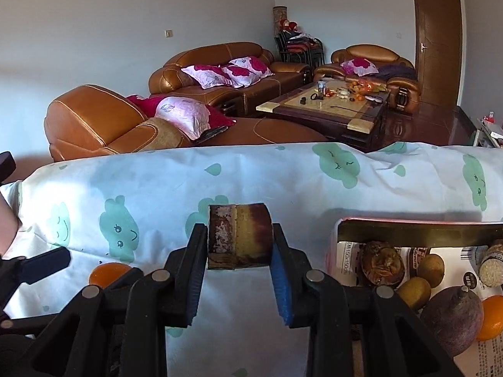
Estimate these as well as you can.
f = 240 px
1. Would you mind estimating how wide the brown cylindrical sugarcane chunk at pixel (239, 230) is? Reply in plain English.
Roughly 2.9 cm.
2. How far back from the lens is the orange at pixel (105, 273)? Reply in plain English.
Depth: 14.9 cm.
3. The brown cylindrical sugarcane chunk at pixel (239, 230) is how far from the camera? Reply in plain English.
The camera is 10.5 cm from the brown cylindrical sugarcane chunk at pixel (239, 230).
